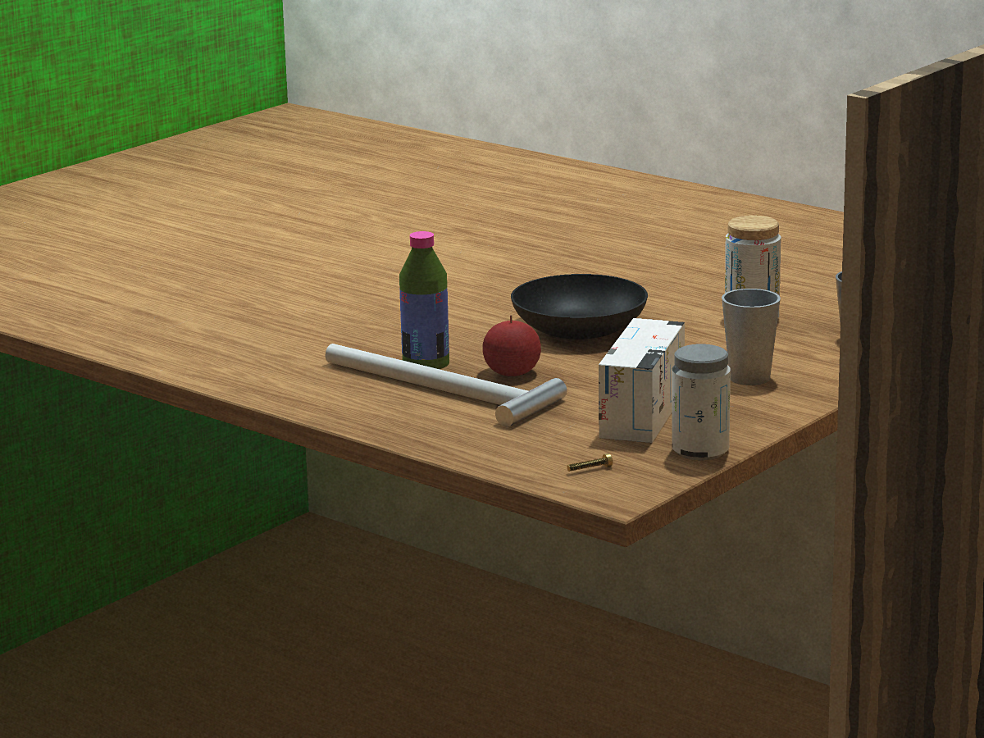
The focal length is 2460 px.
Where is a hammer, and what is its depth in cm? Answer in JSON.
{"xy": [454, 383], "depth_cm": 298.8}
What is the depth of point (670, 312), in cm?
327.3
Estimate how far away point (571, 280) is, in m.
3.28
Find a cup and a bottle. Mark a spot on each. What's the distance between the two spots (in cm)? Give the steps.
Cup: pixel (750, 334), depth: about 298.1 cm
Bottle: pixel (424, 305), depth: about 305.3 cm
Gap across the image: about 40.0 cm
Depth gap = 305.3 - 298.1 = 7.2 cm
Total distance = sqrt(gap across the image^2 + depth gap^2) = sqrt(40.0^2 + 7.2^2) = 40.6 cm
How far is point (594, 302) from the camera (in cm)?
327.2
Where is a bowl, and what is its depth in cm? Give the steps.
Pixel: (579, 304)
Opposite edges: (514, 306), (644, 306)
Span in pixels = 644 - 514 = 130 px
True span: about 16.7 cm
Distance from the camera = focal length * true span / span in pixels = 2460 * 16.7 / 130 = 316.0 cm
